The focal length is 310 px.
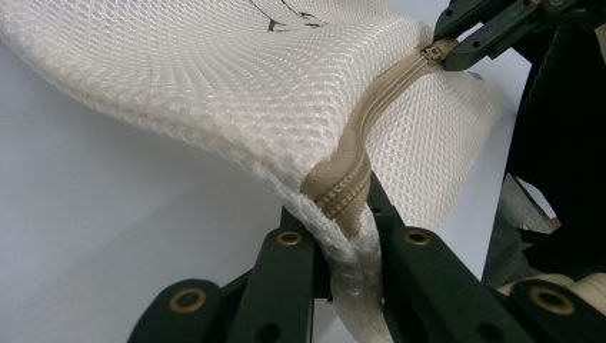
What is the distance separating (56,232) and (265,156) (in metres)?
0.071

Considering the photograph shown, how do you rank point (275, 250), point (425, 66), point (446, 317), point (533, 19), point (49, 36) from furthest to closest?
point (425, 66) → point (533, 19) → point (49, 36) → point (275, 250) → point (446, 317)

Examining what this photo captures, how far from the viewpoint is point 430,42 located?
170 millimetres

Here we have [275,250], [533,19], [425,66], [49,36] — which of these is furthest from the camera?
[425,66]

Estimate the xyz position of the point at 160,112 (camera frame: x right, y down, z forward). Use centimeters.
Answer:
(-3.6, -1.5, 7.8)

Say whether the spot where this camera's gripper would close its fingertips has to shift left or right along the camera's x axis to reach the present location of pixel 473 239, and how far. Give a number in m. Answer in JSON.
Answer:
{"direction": "right", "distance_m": 0.081}

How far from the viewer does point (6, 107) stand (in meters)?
0.104

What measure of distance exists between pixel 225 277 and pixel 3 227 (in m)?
0.064

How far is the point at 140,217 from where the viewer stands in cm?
10.4

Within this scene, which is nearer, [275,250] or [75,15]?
[275,250]

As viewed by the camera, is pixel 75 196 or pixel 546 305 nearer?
pixel 546 305

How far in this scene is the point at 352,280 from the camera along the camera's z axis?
0.074 m

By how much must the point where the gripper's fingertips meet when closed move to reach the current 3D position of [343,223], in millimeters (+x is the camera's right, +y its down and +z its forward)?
(0, 5, -41)

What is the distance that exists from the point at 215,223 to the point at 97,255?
0.037 meters

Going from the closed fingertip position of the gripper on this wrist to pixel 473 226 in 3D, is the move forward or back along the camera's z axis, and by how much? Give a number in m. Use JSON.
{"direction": "forward", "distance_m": 0.056}

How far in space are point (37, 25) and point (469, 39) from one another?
16.6 centimetres

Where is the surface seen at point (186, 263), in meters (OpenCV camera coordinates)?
(-0.039, 0.031, 0.103)

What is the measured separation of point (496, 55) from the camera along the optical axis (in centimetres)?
14.6

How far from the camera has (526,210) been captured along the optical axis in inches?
36.37

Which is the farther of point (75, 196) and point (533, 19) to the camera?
point (533, 19)

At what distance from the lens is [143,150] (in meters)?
0.117

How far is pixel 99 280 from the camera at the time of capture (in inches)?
3.57

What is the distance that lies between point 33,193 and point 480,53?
186 mm

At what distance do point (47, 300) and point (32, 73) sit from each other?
3.31 inches

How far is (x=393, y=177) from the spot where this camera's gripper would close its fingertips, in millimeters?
35

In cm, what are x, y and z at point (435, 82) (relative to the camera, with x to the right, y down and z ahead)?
(7.7, -5.2, 17.9)

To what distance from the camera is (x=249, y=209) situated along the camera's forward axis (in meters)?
0.117
